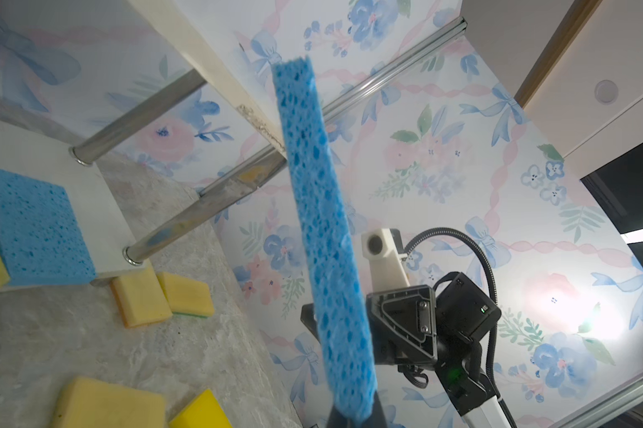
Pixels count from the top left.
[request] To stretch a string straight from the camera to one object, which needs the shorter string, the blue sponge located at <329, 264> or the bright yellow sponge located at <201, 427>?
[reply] the blue sponge
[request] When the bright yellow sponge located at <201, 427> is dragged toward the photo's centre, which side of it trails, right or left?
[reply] left
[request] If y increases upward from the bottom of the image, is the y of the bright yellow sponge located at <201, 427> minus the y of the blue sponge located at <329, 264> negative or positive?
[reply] negative
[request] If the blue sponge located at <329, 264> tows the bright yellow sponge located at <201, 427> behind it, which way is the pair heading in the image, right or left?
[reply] right
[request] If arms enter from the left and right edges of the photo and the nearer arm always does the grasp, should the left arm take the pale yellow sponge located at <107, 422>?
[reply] yes
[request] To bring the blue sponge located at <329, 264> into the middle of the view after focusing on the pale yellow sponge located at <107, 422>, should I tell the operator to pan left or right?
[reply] right
